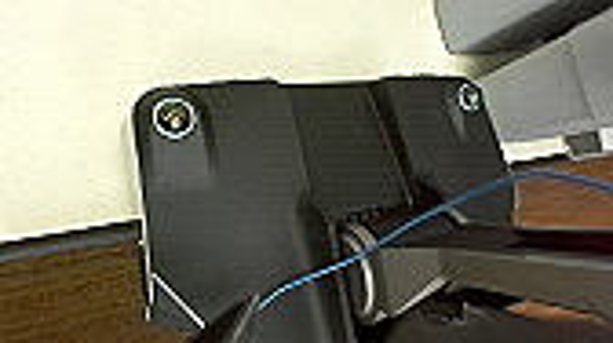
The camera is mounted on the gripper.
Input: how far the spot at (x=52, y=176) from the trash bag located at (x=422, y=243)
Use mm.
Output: trash bag not found
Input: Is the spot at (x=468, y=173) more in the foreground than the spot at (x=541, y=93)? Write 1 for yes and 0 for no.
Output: 1
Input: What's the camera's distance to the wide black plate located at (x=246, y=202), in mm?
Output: 447 millimeters
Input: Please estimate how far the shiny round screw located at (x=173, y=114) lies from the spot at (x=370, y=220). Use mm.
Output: 291 millimeters
